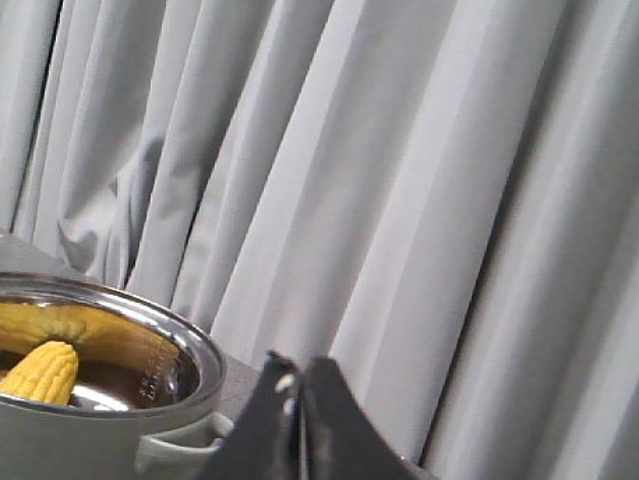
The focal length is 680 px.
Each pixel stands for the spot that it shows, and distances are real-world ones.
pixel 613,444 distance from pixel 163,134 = 703 millimeters
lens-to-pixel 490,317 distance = 763 millimeters
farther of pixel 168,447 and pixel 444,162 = pixel 444,162
